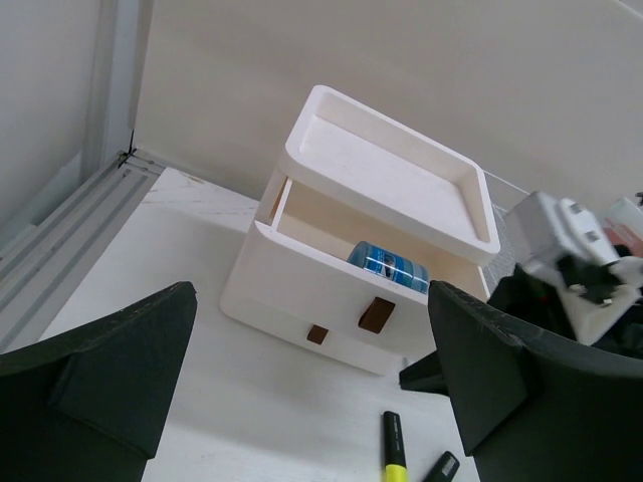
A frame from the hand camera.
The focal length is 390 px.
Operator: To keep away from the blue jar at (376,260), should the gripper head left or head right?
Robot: left
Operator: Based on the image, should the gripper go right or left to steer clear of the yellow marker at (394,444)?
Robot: left
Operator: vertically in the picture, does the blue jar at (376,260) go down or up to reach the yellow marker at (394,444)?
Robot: down
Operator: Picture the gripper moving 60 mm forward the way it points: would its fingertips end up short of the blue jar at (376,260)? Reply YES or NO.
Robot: YES.
